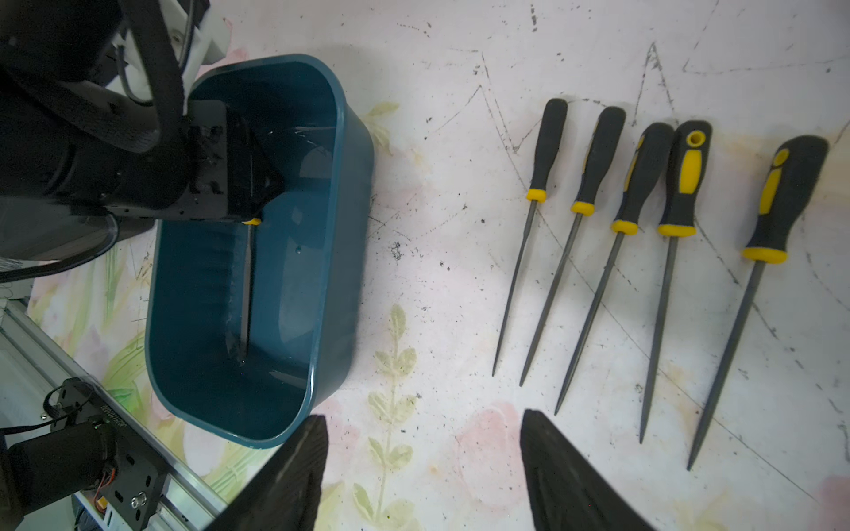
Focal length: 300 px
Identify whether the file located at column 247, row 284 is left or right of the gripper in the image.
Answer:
left
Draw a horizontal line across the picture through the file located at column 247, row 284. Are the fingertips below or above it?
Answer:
below
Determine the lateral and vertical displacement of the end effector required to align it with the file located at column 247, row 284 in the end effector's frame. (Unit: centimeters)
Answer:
left 16.6 centimeters, then down 5.7 centimeters
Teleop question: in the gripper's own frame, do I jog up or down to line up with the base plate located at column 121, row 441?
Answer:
down
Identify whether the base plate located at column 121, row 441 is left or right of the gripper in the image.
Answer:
left
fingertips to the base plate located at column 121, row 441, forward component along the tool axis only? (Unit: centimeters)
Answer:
14.2 centimeters
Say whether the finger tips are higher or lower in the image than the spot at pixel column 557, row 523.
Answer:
higher
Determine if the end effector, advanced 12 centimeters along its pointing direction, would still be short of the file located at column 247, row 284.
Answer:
yep
